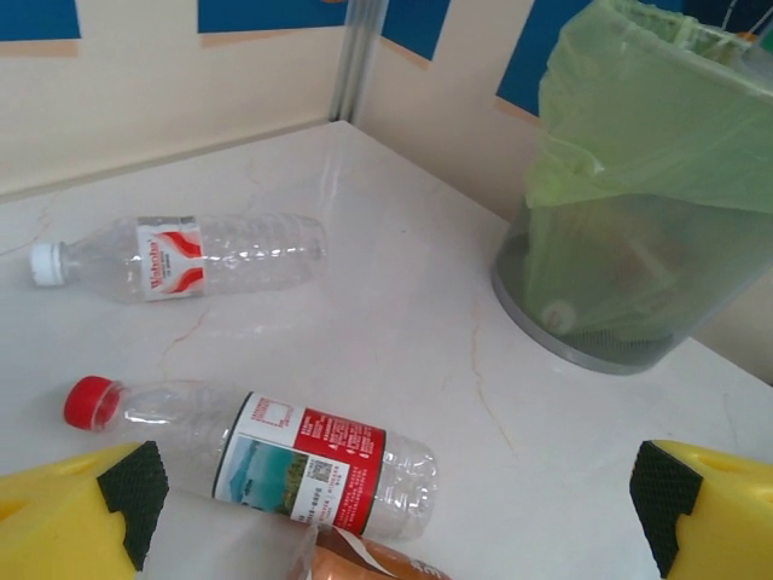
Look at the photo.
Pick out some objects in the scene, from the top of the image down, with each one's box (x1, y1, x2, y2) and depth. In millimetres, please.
- mesh trash can: [493, 0, 773, 373]; 359 mm
- green trash bag: [527, 0, 773, 213]; 334 mm
- clear plastic bottle: [30, 214, 326, 302]; 359 mm
- clear plastic bottle: [64, 377, 437, 540]; 284 mm

